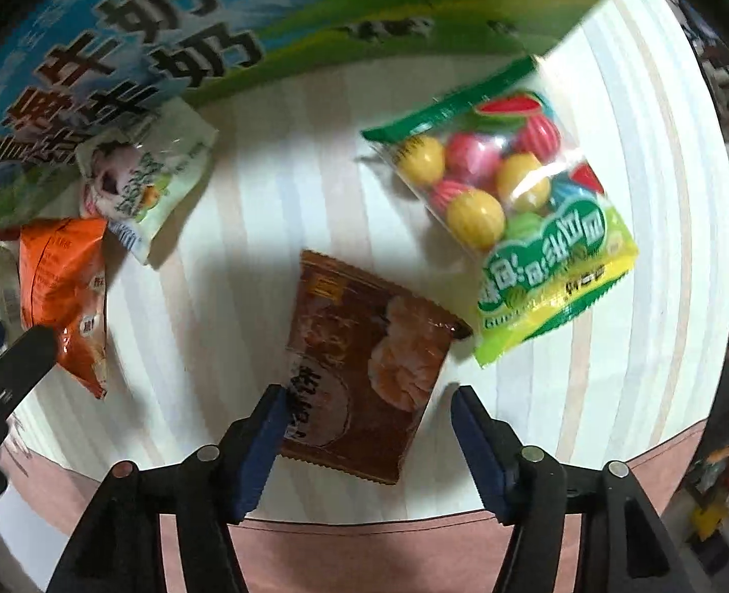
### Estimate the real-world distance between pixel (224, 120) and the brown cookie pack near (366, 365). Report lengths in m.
0.098

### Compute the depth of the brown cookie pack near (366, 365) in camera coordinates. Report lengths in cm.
10.0

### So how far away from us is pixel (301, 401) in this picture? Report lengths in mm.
104

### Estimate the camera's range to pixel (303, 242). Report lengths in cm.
9.6

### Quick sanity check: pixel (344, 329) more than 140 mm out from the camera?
no

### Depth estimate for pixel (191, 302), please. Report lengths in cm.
10.2

